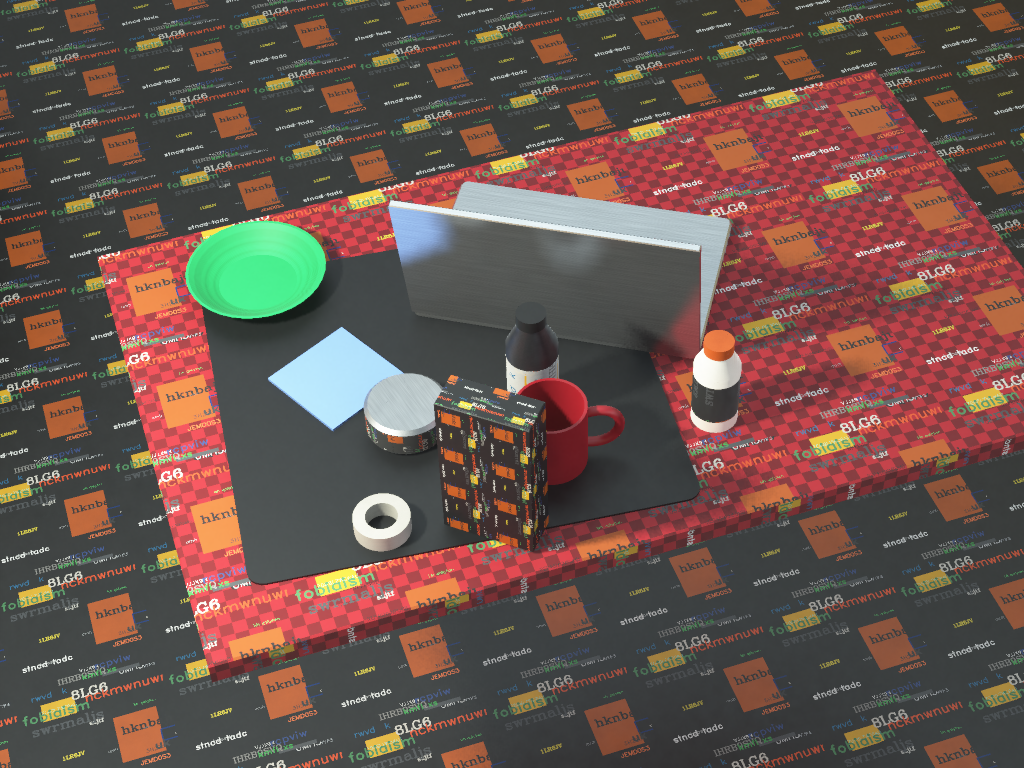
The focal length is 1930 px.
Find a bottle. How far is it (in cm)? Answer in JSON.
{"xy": [716, 383], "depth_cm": 188.0}
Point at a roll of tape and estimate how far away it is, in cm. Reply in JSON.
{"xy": [381, 508], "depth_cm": 186.3}
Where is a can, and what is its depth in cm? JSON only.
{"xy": [402, 413], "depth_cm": 191.3}
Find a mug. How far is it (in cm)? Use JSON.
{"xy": [572, 419], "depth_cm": 191.2}
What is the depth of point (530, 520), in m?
1.80
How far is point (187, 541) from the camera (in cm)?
186.0
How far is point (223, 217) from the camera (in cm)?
325.8
